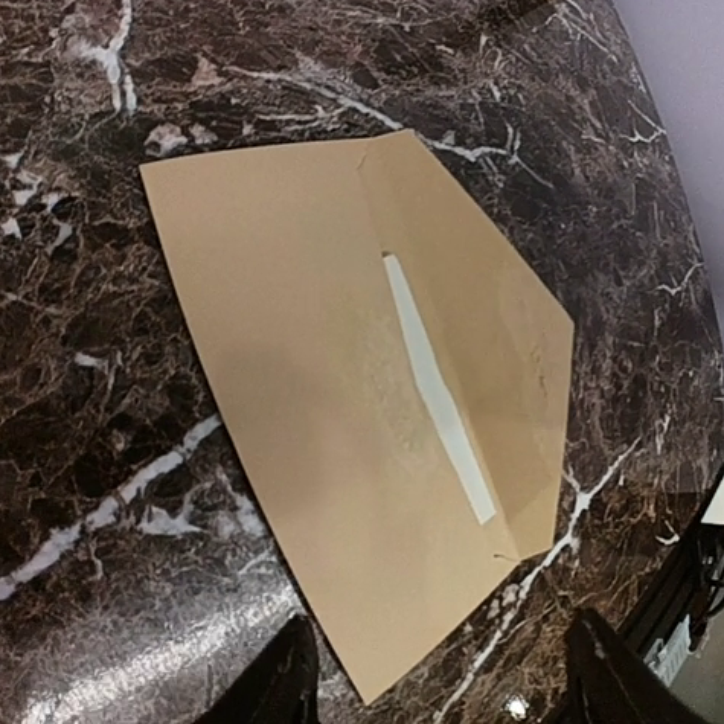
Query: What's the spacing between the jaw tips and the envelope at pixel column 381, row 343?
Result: 134 millimetres
